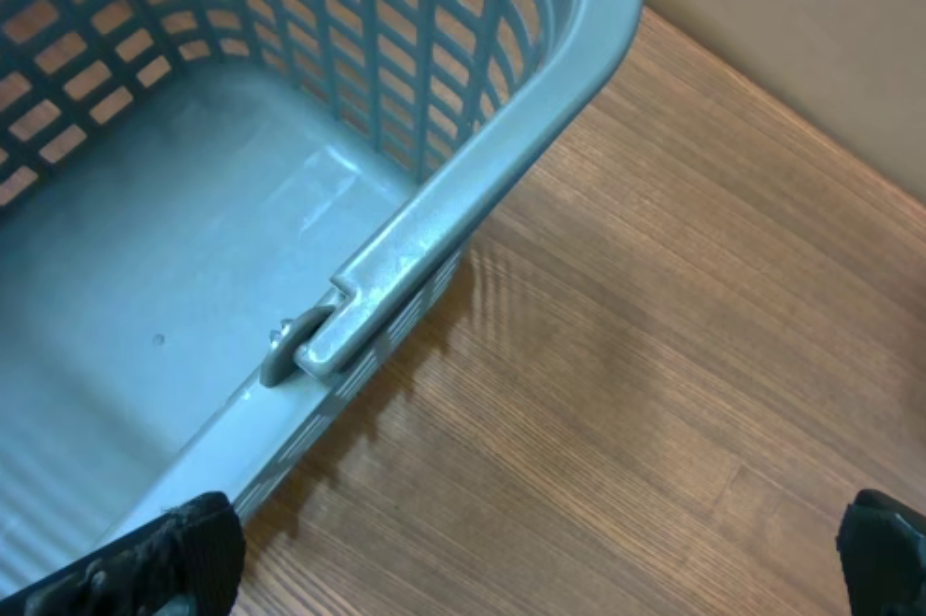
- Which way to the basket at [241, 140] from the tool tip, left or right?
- left
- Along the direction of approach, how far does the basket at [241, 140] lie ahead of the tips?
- approx. 0.342 metres
